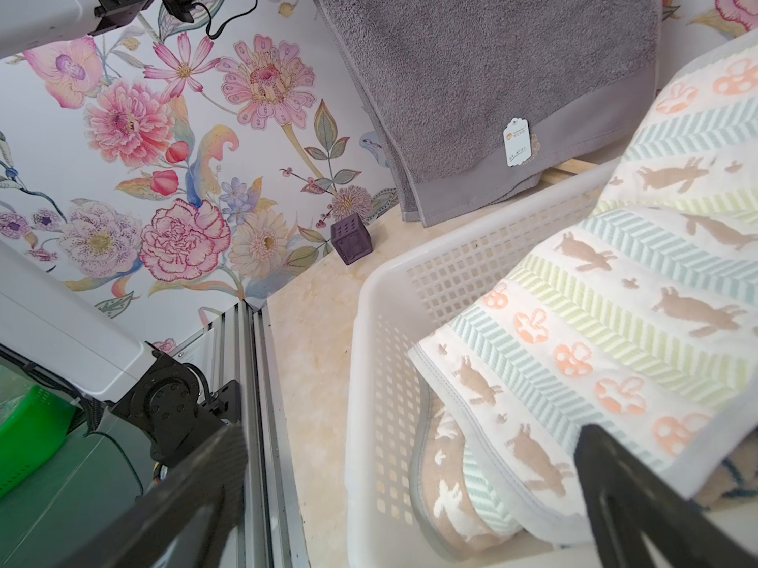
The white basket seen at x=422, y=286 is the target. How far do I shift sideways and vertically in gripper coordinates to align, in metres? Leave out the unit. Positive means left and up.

(-0.011, -0.104)

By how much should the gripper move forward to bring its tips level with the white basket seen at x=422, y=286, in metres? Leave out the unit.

0.255

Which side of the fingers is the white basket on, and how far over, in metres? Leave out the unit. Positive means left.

-0.011

